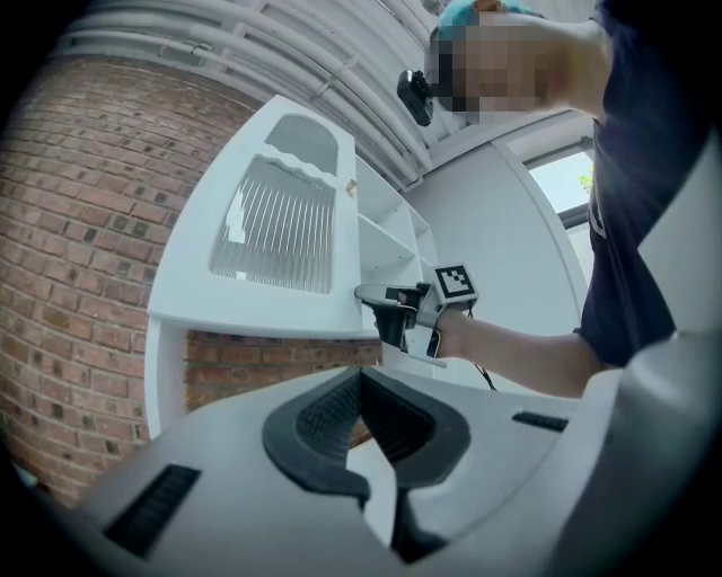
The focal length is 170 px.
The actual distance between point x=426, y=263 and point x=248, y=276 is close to 73 centimeters.
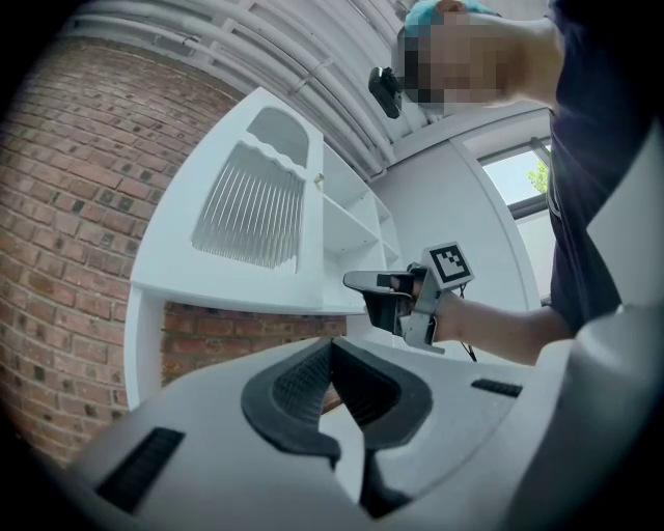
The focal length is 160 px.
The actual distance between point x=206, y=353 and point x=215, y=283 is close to 36 centimeters.
